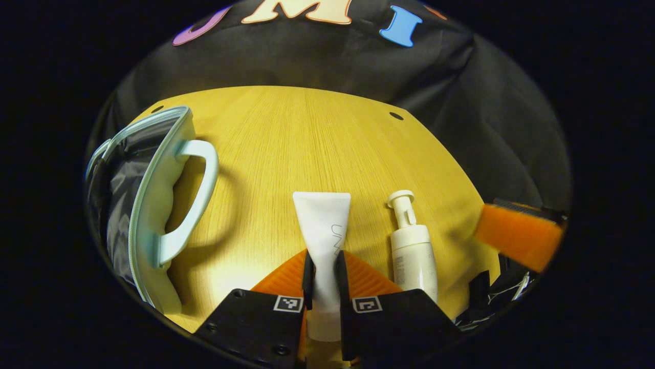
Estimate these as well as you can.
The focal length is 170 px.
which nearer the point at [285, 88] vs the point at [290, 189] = The point at [290, 189]
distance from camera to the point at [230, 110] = 11 in
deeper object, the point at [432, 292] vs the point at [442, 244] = The point at [442, 244]
